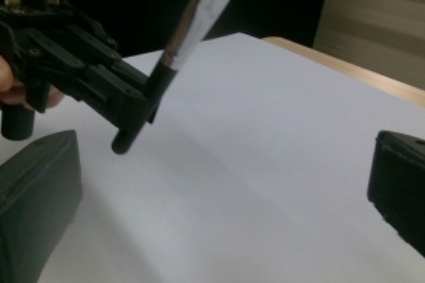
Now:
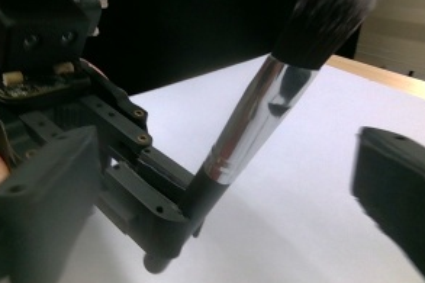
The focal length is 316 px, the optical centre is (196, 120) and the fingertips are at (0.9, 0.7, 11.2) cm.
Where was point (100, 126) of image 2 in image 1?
[81, 46]
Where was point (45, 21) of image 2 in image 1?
out of view
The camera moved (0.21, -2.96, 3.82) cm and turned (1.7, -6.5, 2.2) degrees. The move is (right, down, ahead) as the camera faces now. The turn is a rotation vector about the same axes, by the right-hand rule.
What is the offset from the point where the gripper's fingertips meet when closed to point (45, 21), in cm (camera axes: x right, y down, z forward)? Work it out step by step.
In image 1: out of view, so can't triangulate
Depth ≈ 14.5 cm
Right of the camera = (x − centre x) × depth / focal length = (45 − 196) × 14.5 / 316 = -6.9 cm
Down from the camera = (y − centre y) × depth / focal length = (21 − 120) × 14.5 / 316 = -4.5 cm
From the fingertips = (right, down, depth) − fingertips = (-6.9, -4.5, 14.5) − (0.9, 0.7, 11.2) = (-7.8, -5.2, 3.3) cm
Between the fingers? no
